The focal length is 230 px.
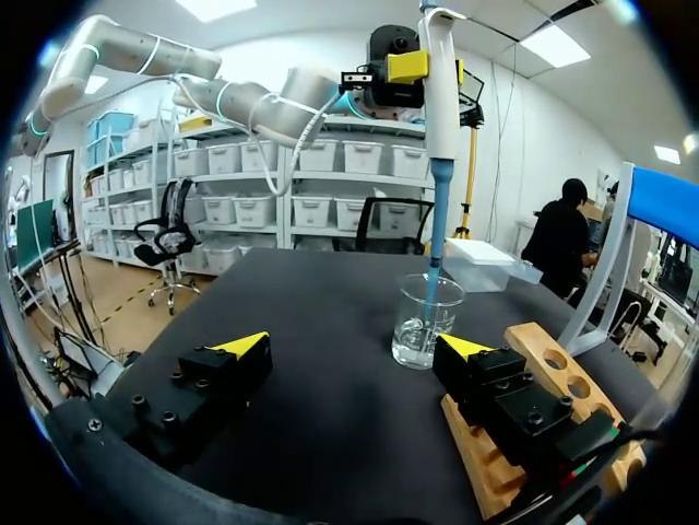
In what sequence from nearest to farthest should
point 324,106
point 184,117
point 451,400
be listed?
1. point 451,400
2. point 324,106
3. point 184,117

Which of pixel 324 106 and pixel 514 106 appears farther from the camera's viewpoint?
pixel 514 106

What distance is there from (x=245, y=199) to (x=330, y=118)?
2.789 ft

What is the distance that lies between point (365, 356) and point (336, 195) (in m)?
1.853

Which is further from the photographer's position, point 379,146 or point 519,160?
point 519,160

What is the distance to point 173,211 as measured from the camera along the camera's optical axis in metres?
1.368

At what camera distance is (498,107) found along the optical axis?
5.767 feet

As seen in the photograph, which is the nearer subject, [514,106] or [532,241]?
[532,241]

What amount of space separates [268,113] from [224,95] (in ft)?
0.477

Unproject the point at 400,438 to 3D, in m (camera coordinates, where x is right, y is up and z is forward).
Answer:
(0.035, -0.139, 0.133)

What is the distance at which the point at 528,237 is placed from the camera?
2.042 m

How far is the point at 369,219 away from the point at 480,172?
158.9cm

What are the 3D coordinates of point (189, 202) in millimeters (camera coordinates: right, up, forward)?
(-1418, 460, 1579)

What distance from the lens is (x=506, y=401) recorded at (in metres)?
0.048

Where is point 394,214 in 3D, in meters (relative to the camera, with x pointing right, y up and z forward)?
(0.228, 0.233, 1.269)

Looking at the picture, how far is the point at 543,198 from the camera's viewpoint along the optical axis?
6.834 ft

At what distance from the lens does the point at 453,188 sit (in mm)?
2042

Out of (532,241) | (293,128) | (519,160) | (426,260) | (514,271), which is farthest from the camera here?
(519,160)

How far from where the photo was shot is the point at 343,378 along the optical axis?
19.4cm

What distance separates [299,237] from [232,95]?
163.9 centimetres

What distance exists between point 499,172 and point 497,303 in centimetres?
234.5

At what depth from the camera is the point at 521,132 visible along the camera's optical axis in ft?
6.062

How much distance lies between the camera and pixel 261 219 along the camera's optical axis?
5.286ft
